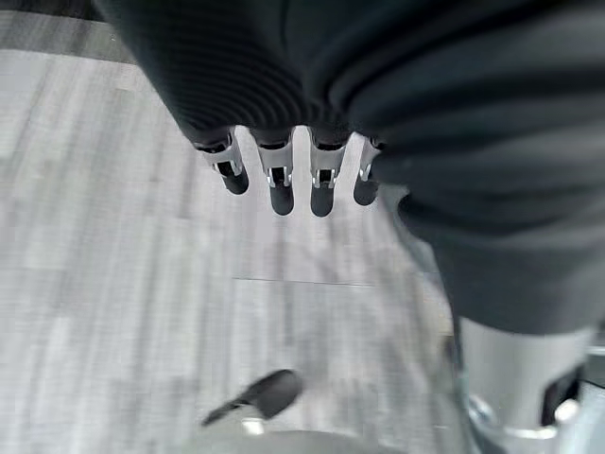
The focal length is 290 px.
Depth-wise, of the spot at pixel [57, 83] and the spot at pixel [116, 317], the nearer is the spot at pixel [116, 317].
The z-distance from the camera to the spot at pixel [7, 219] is 53.5 cm.
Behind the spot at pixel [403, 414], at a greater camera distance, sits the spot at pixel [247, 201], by 8.9 cm.
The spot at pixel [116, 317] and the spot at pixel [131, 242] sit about 14.0 cm from each other.
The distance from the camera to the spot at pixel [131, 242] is 56.8 cm.
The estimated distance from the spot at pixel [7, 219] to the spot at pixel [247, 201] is 43.1 cm.
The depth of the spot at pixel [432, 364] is 58.5 cm.
